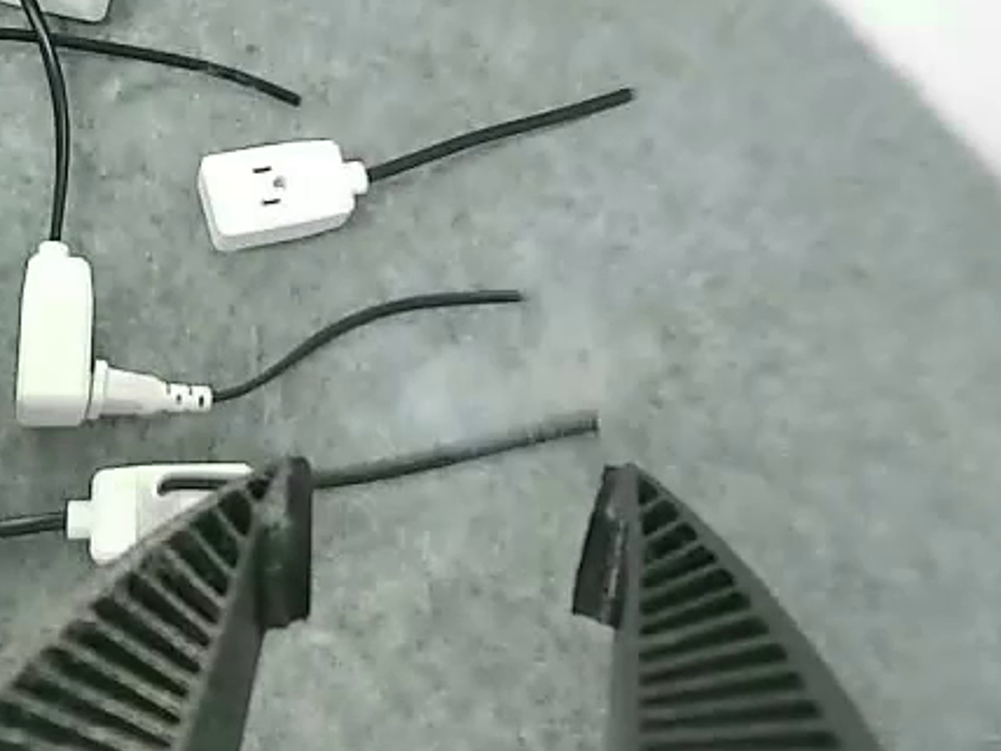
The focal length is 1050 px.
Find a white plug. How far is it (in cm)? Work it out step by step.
Location: (291, 190)
Endpoints: (204, 206), (365, 177)
Size in the image = √((365 − 204)² + (206 − 177)²) = 164 px
Real size ≈ 5.8 cm
Depth = focal length × real size ÷ size in the image = 1050 × 5.8 ÷ 164 = 37.1 cm
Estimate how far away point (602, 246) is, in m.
0.41
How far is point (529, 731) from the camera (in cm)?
34.3
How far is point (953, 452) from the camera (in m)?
0.42
